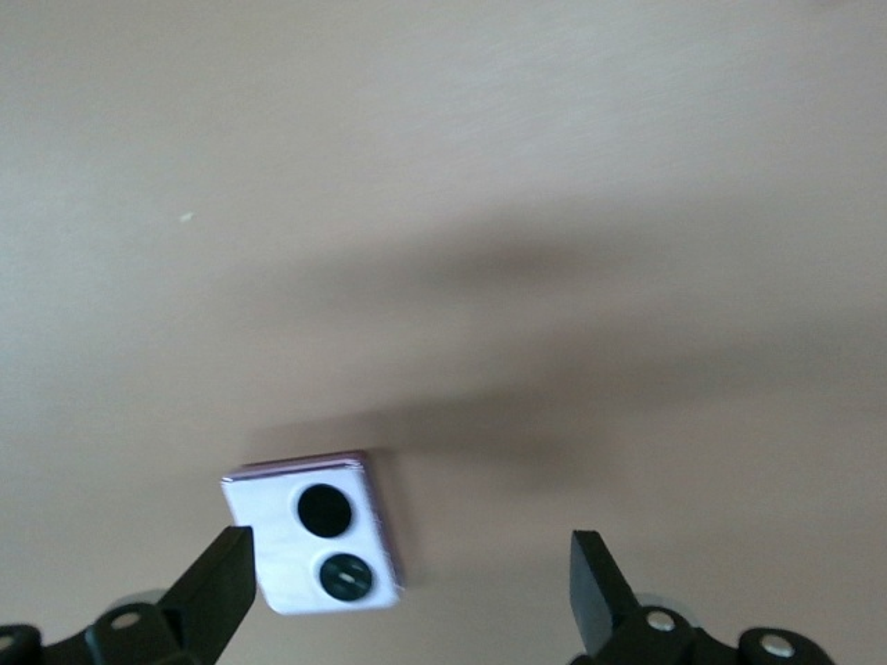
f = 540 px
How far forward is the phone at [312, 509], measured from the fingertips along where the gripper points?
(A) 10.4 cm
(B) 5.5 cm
A
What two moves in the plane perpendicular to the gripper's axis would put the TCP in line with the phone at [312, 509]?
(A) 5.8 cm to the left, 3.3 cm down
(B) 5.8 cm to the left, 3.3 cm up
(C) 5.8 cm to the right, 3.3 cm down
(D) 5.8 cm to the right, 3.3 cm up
A
